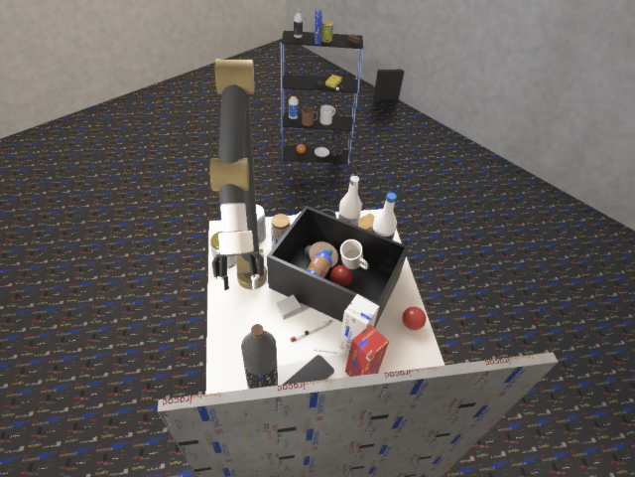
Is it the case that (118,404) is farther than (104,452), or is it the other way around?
(118,404)

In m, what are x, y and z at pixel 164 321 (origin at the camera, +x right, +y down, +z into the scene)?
(-0.842, 0.455, 2.425)

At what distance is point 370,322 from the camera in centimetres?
122.9

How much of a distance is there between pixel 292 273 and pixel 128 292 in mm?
1549

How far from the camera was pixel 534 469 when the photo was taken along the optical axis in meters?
2.021

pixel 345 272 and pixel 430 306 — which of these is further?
pixel 430 306

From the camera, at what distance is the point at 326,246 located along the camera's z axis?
1524 mm

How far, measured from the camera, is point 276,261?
137.2cm

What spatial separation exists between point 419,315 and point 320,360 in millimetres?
336

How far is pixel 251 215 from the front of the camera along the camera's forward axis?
129.8 cm

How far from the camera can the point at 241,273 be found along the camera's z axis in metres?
1.494

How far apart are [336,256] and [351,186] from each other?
24.7 cm

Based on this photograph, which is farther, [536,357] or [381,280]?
[381,280]

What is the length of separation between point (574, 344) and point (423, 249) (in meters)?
0.995

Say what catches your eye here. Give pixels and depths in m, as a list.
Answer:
- mug (352,251): 1.503 m
- bottle (320,263): 1.410 m
- block (288,307): 1.422 m

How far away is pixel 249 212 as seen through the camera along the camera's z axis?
1286mm

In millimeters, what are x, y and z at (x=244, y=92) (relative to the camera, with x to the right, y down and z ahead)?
(-171, -341, 1038)

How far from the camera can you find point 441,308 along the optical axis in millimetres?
2573
